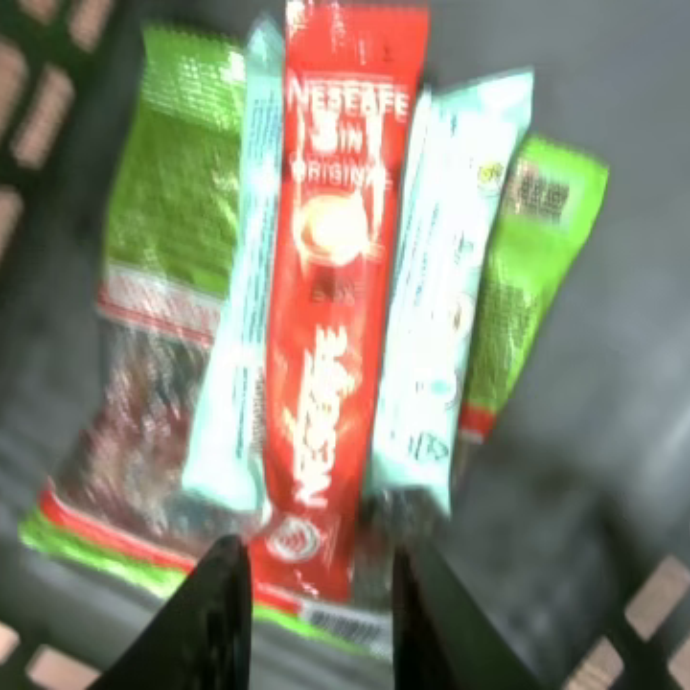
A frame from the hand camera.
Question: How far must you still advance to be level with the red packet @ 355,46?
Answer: 10.0 cm

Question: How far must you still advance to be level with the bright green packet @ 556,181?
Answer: 11.7 cm

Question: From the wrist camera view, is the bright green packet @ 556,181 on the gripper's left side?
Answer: no

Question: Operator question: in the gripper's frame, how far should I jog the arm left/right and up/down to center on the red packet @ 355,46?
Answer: 0.8 cm right and 7.1 cm up

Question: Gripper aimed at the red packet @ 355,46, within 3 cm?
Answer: no

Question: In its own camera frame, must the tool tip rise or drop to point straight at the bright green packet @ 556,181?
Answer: up

